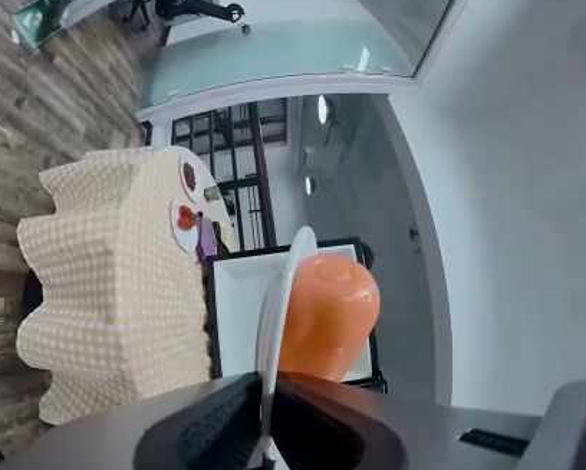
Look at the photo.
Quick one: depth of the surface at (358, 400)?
6.7 centimeters
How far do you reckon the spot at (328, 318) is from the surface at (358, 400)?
4.1 centimeters
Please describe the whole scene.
The view is turned on its side and shows a room with a wood-look floor, pale walls and glass panels. A table with a yellow and white checked cloth holds plates of red items and a purple cloth-like item. In front, a gripper holds a white plate with a smooth orange object against it.
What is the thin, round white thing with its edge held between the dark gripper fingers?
It looks like a white plate.
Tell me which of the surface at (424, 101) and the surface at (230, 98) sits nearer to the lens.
The surface at (230, 98)
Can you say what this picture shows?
A gripper holds a white plate with a shiny orange object on it, in a room with a table covered by a checked cloth.
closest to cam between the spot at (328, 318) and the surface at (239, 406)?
The surface at (239, 406)
